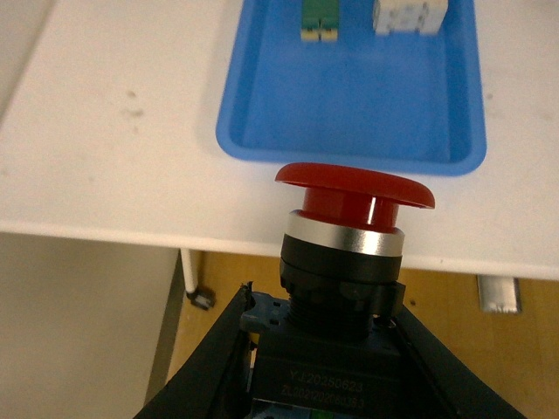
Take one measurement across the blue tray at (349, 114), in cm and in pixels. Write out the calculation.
Actual span: about 26.9 cm
Edges: (224, 88), (480, 88)
Apparent span = 480 - 224 = 256 px
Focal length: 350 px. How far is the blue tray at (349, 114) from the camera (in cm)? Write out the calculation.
Depth = focal length * actual span / apparent span = 350 * 26.9 / 256 = 36.8 cm
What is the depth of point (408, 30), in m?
0.418
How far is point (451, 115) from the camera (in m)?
0.376
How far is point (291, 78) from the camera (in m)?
0.418
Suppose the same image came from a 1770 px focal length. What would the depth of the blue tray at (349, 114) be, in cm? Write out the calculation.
Depth = focal length * actual span / apparent span = 1770 * 26.9 / 256 = 186.0 cm
